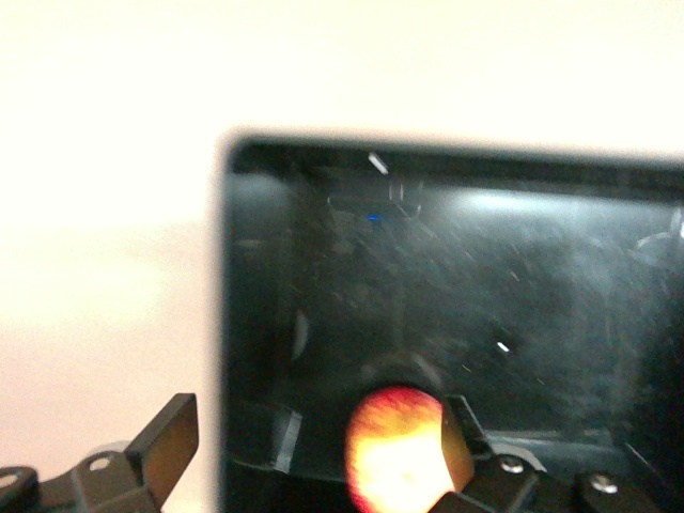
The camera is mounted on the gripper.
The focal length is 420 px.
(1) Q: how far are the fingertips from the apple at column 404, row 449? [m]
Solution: 0.087 m
